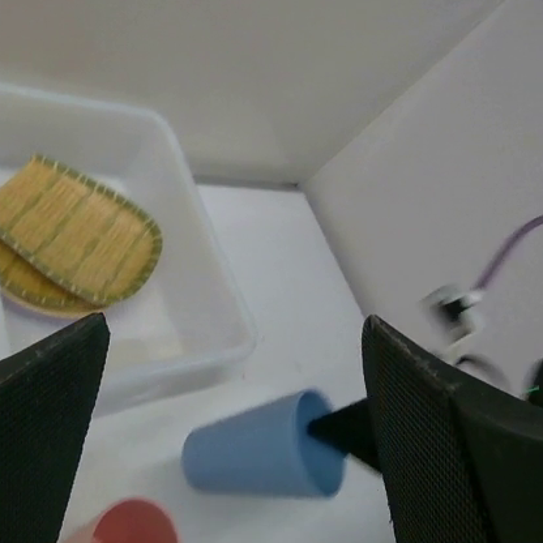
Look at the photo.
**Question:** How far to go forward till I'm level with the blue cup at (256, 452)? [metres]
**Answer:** 0.074 metres.

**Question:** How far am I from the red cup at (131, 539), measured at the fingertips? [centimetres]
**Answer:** 43.8 centimetres.

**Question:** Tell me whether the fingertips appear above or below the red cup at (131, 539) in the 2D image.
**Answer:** Above.

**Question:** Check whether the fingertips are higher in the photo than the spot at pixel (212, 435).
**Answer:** Yes.

